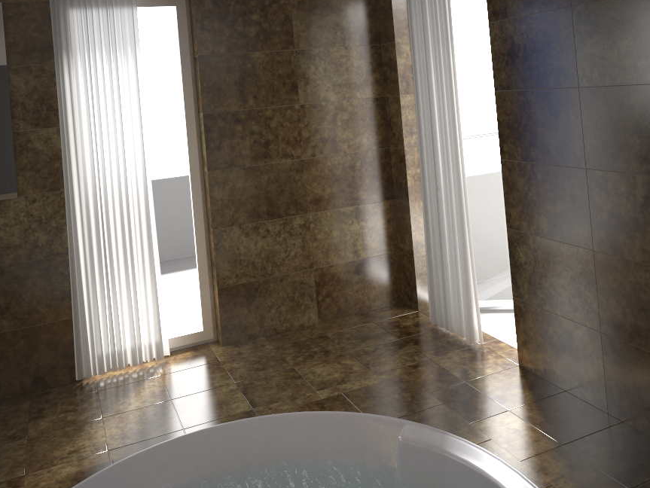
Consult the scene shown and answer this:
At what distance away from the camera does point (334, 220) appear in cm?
439

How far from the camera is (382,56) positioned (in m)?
4.31

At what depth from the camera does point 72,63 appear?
355 cm

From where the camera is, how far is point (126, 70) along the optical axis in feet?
12.0

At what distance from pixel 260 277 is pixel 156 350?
732 mm

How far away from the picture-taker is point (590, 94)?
2710mm

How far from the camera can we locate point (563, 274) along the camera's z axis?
3.14 metres

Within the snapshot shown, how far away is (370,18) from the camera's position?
423cm

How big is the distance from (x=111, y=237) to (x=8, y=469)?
1224mm

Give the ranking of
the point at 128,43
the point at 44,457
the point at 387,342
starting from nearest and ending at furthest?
the point at 44,457 → the point at 128,43 → the point at 387,342

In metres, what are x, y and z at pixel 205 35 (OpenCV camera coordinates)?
(-0.74, -1.25, 3.83)

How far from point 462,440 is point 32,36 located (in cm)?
293

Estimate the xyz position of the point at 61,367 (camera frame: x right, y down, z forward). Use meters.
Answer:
(-1.46, 0.66, 3.91)

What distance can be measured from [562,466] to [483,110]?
2203 millimetres

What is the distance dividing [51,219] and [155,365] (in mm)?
1041

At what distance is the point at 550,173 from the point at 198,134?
2.14 metres

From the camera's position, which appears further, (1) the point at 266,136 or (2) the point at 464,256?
(1) the point at 266,136

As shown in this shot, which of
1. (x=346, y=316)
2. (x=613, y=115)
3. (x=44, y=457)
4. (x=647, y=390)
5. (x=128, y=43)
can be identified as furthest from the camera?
(x=346, y=316)

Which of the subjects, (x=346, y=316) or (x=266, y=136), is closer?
(x=266, y=136)

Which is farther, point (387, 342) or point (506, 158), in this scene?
point (387, 342)

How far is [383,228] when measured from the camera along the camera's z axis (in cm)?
455

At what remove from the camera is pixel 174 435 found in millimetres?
3276

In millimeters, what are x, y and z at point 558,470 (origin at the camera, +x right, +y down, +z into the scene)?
(886, 829, 2746)
